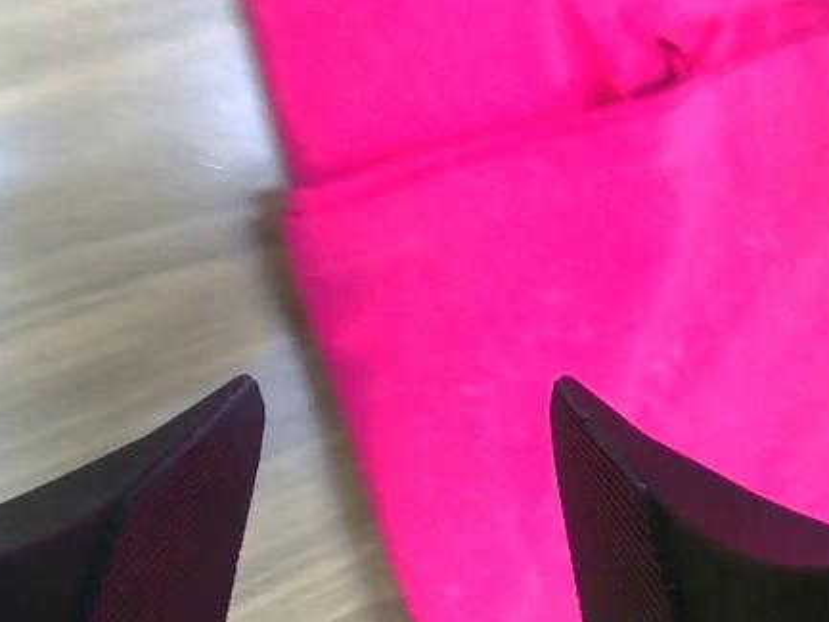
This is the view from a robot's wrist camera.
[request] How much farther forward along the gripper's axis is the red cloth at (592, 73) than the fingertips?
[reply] Around 10.8cm to go.
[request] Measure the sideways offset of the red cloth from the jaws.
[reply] My estimate is 5.2cm to the right.
